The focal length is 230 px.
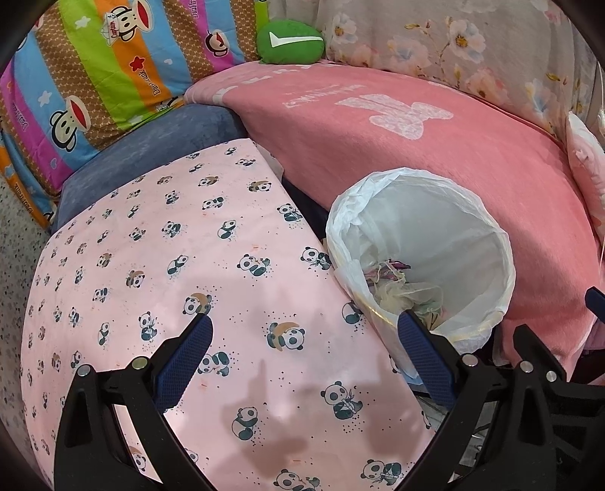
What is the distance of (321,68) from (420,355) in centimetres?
103.9

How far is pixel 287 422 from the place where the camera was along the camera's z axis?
0.153 meters

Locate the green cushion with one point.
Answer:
[290, 40]

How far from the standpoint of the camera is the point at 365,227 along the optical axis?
33.5 centimetres

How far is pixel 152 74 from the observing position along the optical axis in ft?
1.993

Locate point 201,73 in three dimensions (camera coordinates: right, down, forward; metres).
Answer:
(-0.471, -0.796, 0.785)

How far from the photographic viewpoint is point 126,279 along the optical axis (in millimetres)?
250

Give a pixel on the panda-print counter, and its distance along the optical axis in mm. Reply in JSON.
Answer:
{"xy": [159, 264], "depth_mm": 263}

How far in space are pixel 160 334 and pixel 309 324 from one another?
0.534 feet

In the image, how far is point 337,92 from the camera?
0.513 metres

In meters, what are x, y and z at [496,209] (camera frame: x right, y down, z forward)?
(0.284, -0.053, 0.251)

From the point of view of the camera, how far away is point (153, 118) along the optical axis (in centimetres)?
76.1

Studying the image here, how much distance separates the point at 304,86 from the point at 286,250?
0.570 metres

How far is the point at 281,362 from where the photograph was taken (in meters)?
0.188

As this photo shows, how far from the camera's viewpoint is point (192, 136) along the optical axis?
24.46 inches

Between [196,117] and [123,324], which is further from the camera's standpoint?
[196,117]

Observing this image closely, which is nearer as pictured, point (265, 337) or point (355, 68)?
point (265, 337)

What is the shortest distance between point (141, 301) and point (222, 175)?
244 mm

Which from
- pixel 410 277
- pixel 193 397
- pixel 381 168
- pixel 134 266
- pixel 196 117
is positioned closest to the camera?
pixel 193 397
